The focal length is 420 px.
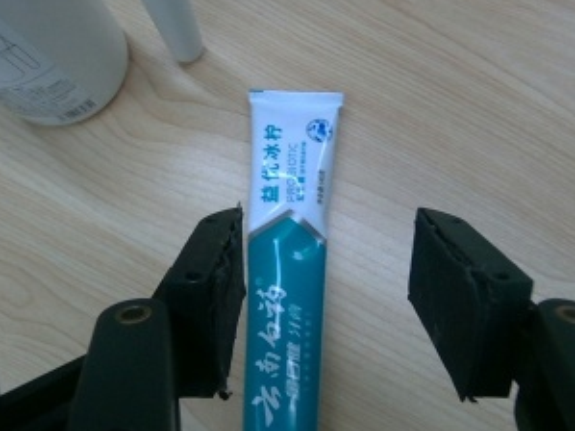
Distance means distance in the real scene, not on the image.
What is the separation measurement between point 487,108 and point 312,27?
9.9 centimetres

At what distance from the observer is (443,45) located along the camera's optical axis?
21.5cm

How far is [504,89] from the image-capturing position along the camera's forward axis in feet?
0.686

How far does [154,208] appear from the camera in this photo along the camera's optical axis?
0.671 ft

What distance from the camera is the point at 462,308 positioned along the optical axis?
0.246 ft

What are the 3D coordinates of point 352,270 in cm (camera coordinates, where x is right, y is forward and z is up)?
(3.1, 19.7, -2.6)

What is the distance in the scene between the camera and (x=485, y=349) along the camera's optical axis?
7.0cm

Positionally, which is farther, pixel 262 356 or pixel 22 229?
pixel 22 229

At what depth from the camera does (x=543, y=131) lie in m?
0.205

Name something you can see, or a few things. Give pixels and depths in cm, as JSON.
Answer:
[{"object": "white plastic mug", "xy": [2, 49], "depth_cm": 14.5}]

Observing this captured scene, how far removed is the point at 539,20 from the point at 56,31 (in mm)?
229

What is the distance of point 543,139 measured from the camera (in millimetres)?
204

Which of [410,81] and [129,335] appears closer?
[129,335]

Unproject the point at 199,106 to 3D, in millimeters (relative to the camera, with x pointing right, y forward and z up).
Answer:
(-45, 213, 55)

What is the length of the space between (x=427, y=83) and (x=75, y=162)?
0.182 meters

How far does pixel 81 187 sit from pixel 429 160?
0.172 m

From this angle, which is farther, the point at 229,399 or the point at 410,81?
the point at 410,81

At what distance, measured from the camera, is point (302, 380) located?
0.169 meters
